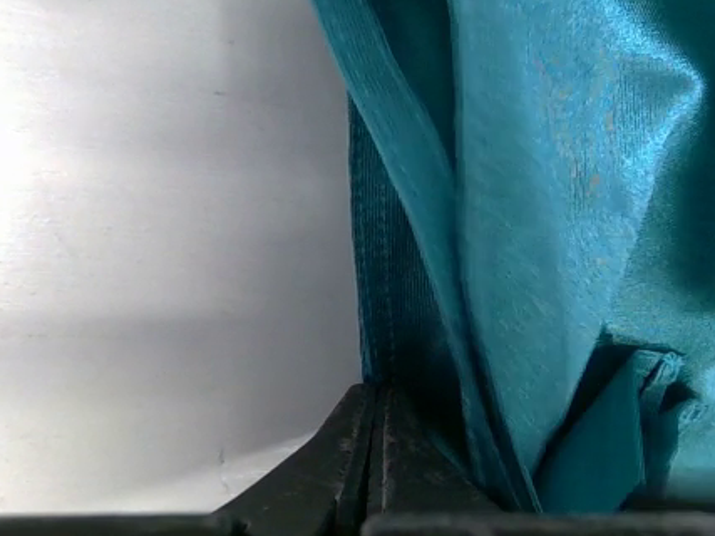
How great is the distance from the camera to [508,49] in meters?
0.12

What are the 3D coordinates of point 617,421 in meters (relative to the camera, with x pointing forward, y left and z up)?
(0.162, -0.067, -0.039)

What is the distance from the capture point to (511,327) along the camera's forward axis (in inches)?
5.53

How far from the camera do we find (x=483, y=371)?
14.2cm

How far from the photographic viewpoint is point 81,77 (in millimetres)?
110

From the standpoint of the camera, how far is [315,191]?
12.9cm

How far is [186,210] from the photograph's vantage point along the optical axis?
122mm

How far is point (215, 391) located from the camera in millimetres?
136

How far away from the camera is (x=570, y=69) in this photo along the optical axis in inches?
5.08

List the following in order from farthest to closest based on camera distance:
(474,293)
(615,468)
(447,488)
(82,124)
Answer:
(615,468)
(474,293)
(82,124)
(447,488)

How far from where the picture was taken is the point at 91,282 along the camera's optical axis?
0.12 metres

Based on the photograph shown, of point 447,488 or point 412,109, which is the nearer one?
point 447,488

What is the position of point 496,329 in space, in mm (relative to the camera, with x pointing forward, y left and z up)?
(139, -30, -13)

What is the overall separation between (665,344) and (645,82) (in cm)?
7.1

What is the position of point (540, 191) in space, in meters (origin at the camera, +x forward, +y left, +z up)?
(0.133, -0.037, 0.015)

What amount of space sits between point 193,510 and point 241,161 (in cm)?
7.7

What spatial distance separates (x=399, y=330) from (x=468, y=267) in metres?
0.02

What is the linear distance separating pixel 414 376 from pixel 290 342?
0.03 meters

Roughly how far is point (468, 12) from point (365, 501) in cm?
8.3

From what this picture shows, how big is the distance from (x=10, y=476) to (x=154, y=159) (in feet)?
0.22

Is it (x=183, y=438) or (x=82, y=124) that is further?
(x=183, y=438)

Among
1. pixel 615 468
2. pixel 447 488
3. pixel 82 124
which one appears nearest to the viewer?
pixel 447 488

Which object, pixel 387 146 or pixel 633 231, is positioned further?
pixel 633 231
